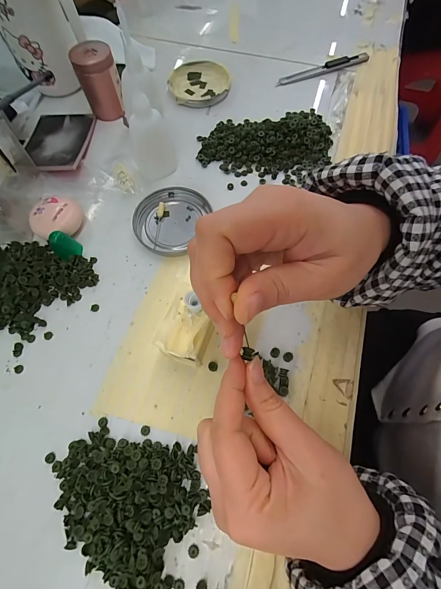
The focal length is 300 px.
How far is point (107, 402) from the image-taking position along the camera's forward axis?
9.36 inches

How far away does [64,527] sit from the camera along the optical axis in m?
0.203

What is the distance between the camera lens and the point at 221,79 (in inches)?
15.38

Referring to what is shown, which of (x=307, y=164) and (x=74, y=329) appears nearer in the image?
(x=74, y=329)

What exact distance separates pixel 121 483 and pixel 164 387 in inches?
2.78

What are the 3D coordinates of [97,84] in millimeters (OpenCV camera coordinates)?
(-139, -237, 334)

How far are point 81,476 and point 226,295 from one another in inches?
7.24

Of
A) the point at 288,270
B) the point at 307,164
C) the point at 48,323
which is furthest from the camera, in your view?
the point at 307,164

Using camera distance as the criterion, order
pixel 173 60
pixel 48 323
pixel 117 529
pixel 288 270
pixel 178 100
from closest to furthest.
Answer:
pixel 288 270 → pixel 117 529 → pixel 48 323 → pixel 178 100 → pixel 173 60

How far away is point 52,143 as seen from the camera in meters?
0.338

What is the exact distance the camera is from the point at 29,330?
0.857 feet

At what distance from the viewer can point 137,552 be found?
0.623ft

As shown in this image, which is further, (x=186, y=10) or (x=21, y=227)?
(x=186, y=10)

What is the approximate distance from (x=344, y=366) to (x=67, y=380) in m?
0.231

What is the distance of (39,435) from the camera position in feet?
0.755

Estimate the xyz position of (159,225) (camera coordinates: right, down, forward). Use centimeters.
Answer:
(-6.3, -7.1, 30.4)

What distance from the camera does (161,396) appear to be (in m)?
0.240

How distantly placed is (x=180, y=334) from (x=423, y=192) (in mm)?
181

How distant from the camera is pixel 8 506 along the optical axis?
8.38 inches

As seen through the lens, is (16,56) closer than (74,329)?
No

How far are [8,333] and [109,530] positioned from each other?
0.588 feet

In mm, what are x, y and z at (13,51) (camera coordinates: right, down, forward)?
(-236, -276, 337)

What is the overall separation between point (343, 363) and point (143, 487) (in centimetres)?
17.9
